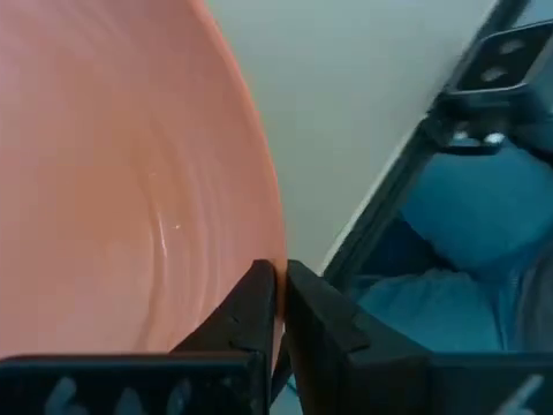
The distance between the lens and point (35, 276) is 5.7 inches.
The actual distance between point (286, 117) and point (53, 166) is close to 5.1 inches.
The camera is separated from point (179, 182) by 5.4 inches.
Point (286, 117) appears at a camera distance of 8.8 inches.
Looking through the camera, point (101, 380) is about 1.3 inches away.
